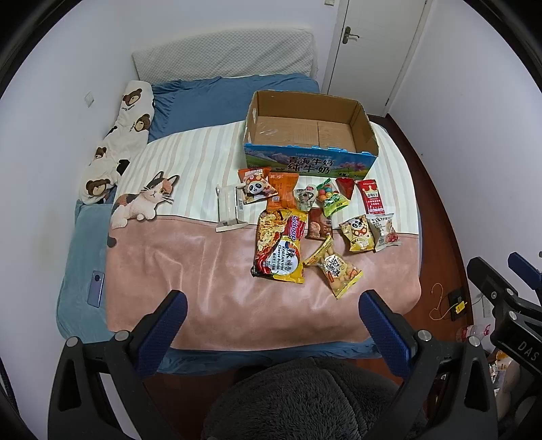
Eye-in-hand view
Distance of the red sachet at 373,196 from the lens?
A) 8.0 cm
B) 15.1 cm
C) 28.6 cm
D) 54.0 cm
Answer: D)
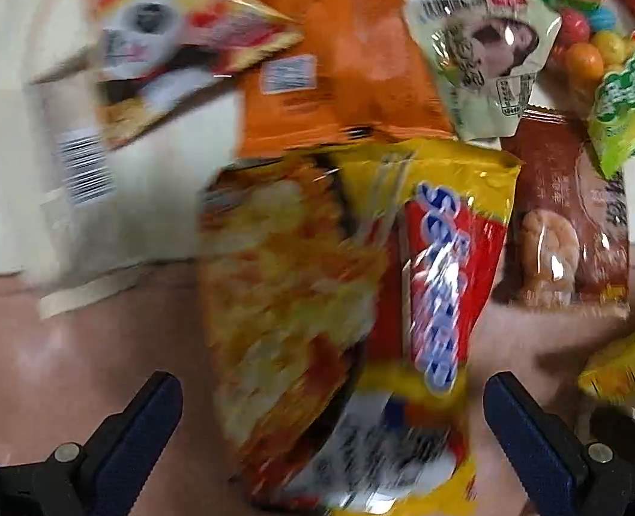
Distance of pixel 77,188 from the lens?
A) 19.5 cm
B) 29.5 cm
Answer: A)
